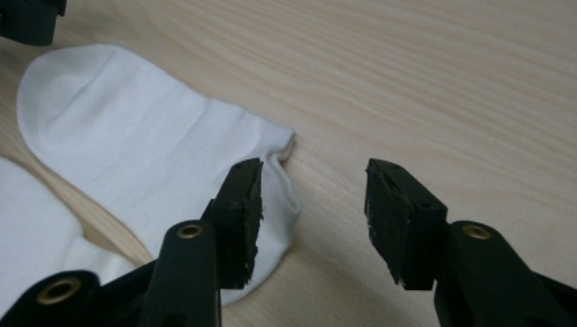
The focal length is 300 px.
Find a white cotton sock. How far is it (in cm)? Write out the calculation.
Pixel: (144, 142)
Opposite edges: (118, 217), (199, 96)
Span in pixels = sqrt((199 - 118)**2 + (217 - 96)**2) = 146 px
Real span ~ 8.0 cm
Depth = focal length * real span / span in pixels = 300 * 8.0 / 146 = 16.4 cm
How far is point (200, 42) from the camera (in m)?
0.20
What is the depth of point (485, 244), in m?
0.06
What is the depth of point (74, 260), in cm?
12.7
